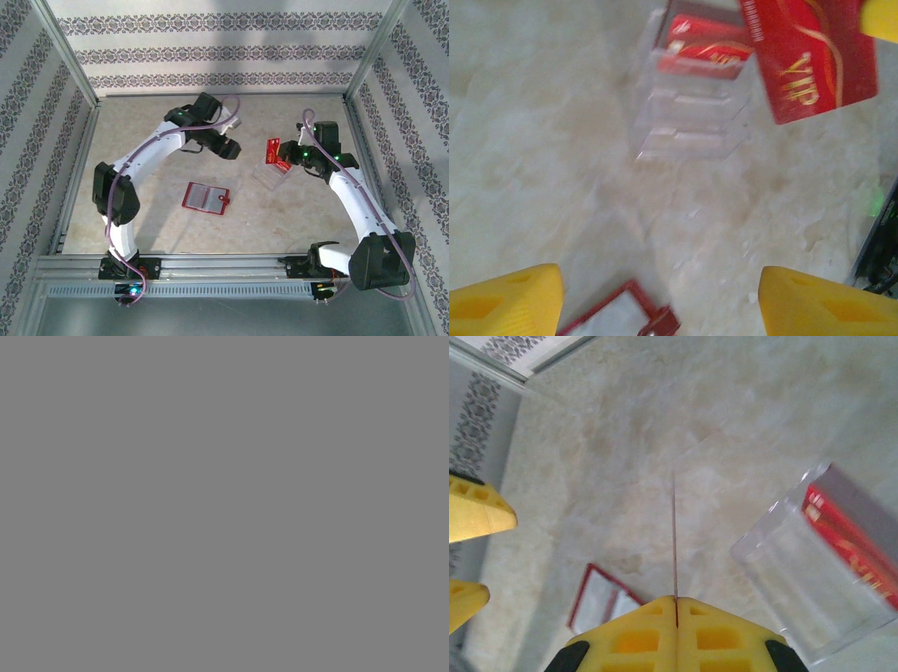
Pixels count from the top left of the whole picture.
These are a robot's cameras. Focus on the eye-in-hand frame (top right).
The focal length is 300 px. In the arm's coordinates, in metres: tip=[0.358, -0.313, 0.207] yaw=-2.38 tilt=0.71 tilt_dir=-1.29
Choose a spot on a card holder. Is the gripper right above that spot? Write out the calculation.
Card holder: at (619, 330)
Where the gripper would land: (582, 241)
Gap right in the image ≈ 0.037 m
Gap up in the image ≈ -0.080 m
Image right, in the arm's axes = (cos(yaw), sin(yaw)) = (cos(-2.38), sin(-2.38)) = (-0.724, -0.690)
Image up, in the arm's axes = (-sin(yaw), cos(yaw)) = (0.690, -0.724)
Move = gap right × image right + gap up × image up = 0.037 × (-0.724, -0.690) + (-0.080) × (0.690, -0.724) = (-0.082, 0.032) m
Target = tip + move = (0.358, -0.313) + (-0.082, 0.032) = (0.276, -0.281) m
Distance to move = √((-0.082)² + 0.032²) = 0.088 m
Lined up (within 0.02 m)? 0.088 ≥ 0.02, so no
